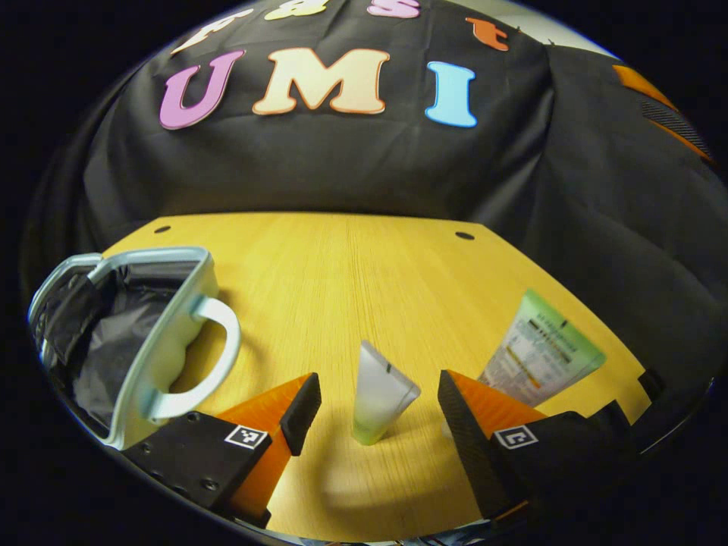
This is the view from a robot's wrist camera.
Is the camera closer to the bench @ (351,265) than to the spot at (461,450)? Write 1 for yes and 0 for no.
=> 0
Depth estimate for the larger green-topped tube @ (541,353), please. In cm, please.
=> about 8.7 cm
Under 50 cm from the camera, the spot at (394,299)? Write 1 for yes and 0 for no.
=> 1
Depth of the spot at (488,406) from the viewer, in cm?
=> about 8.9 cm
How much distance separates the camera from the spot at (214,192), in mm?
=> about 577 mm
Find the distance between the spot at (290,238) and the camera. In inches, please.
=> about 19.6 in
